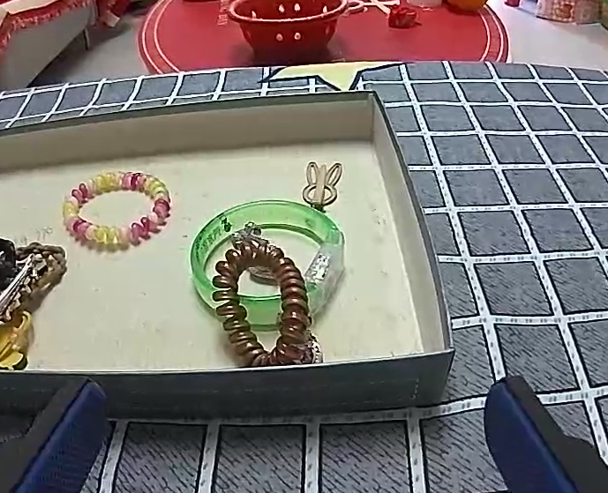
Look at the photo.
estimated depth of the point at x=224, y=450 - 19.8 centimetres
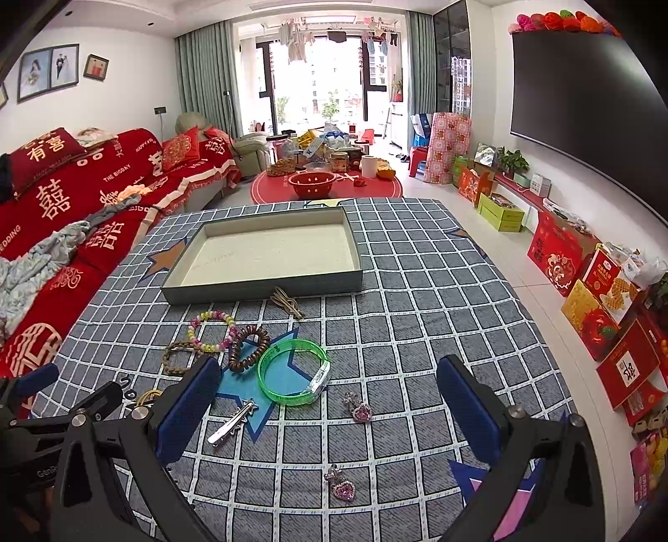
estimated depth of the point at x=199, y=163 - 173.5 centimetres
